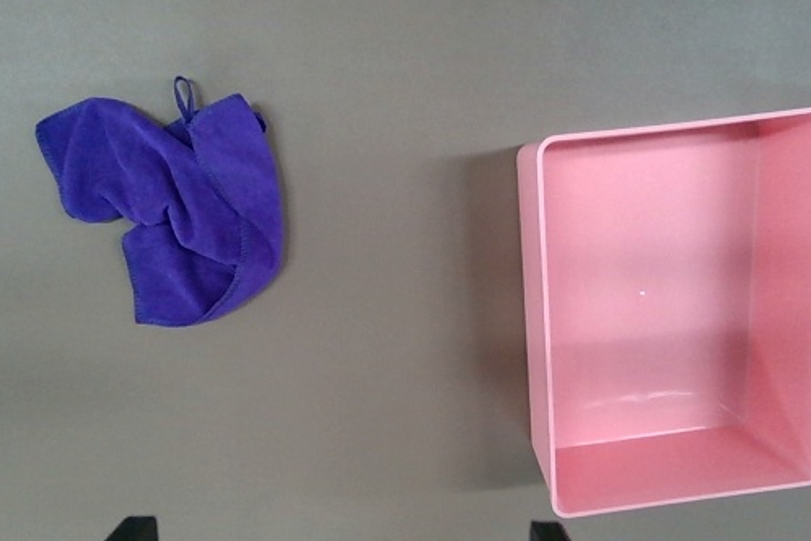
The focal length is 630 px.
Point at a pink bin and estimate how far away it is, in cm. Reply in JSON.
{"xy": [683, 245], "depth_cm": 58.3}
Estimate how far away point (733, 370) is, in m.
0.619
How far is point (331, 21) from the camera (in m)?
0.521
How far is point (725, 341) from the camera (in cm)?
61.1
